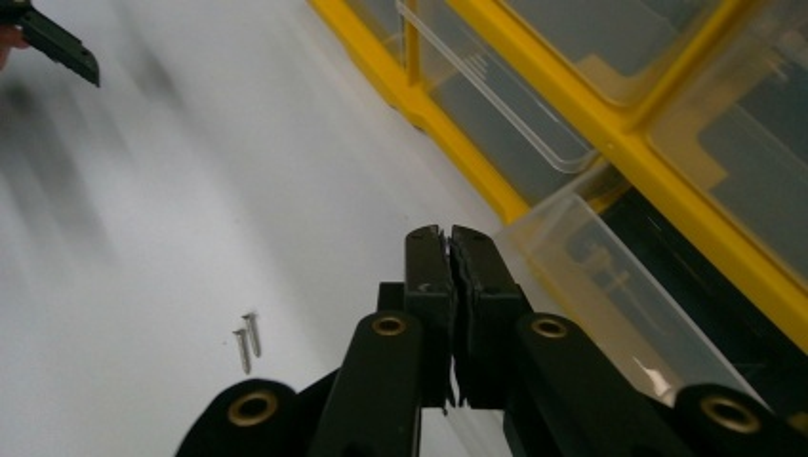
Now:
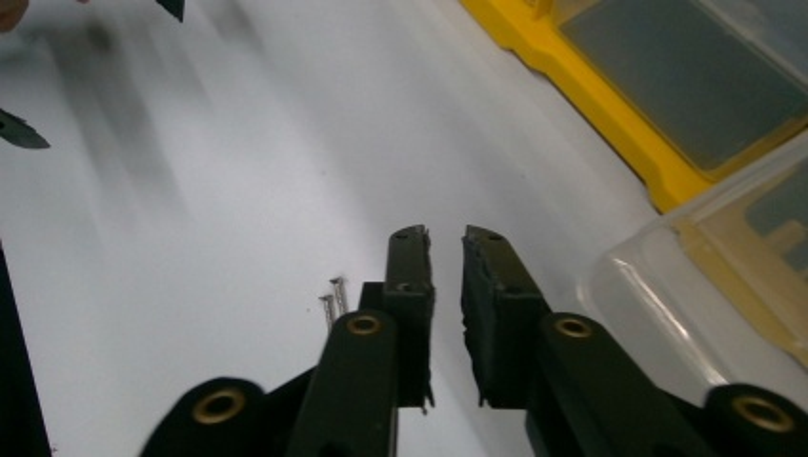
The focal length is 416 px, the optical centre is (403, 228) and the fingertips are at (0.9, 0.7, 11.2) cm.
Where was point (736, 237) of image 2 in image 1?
[557, 263]
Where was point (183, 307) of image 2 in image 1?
[112, 348]
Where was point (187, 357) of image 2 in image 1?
[116, 393]
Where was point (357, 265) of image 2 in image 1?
[267, 301]
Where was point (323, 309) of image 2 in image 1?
[236, 342]
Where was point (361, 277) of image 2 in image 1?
[271, 311]
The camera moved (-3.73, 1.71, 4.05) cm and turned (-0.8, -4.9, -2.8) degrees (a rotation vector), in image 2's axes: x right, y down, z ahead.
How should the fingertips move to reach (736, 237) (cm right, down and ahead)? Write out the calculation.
Same point in image 1: (557, 263)
Lens distortion: small
Corrected for the turn = (557, 263) rotated by (0.8, 4.9, 2.8) degrees = (597, 267)
Shift in x = 597 - 736 = -139 px
Pixels from centre = 597 - 403 = 194 px
Depth = (focal length * move right - pixels from centre * move ahead) / shift = (416 * (-3.73) - 194 * 4.05) / (-139) = (-1551.68 - 785.7) / (-139) = -2337.38 / (-139) = 16.8 cm
Right of the camera ≈ 13.6 cm
Down from the camera ≈ 0.4 cm
From the fingertips = (right, down, depth) - fingertips = (13.6, 0.4, 16.8) - (0.9, 0.7, 11.2) = (12.7, -0.3, 5.6) cm
If I closed now, would that point be between the fingertips? no
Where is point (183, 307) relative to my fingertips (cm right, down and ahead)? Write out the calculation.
Same point in image 1: (112, 348)
Lens distortion: small, but there's too little parallax to triangulate reliably
Depth by eye ≈ 20.7 cm
Right of the camera = (x - centre x) * depth / focal length = (183 - 403) * 20.7 / 416 = -10.9 cm
Down from the camera = (y - centre y) * depth / focal length = (307 - 228) * 20.7 / 416 = 3.9 cm
From the fingertips = (right, down, depth) - fingertips = (-10.9, 3.9, 20.7) - (0.9, 0.7, 11.2) = (-11.8, 3.2, 9.5) cm
If I closed now, would that point be between the fingertips? no
